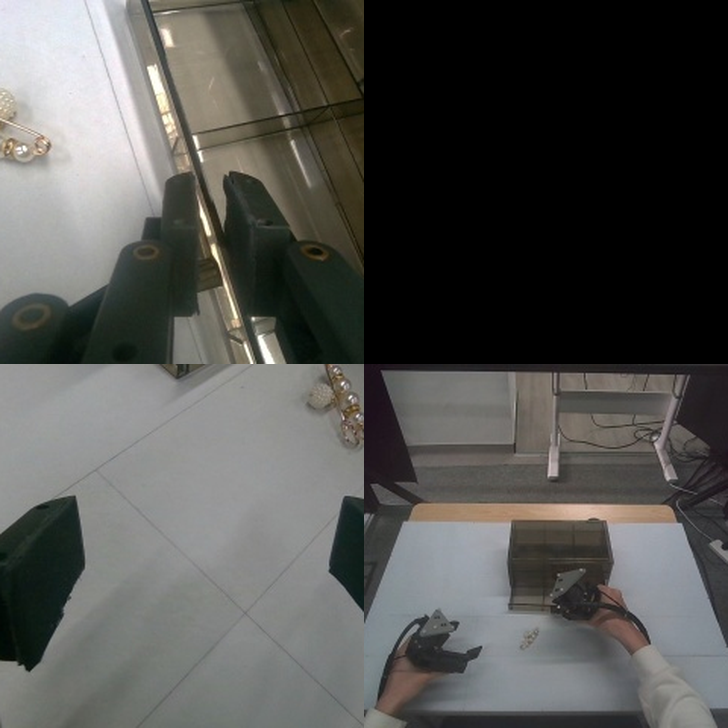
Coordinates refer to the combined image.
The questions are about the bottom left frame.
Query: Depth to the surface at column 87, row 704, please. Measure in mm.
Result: 111
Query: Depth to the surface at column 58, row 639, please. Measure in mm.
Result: 120
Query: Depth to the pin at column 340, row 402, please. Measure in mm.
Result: 171
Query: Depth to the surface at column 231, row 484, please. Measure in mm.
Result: 153
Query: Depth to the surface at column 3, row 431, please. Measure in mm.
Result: 161
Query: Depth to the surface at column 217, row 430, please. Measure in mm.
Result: 167
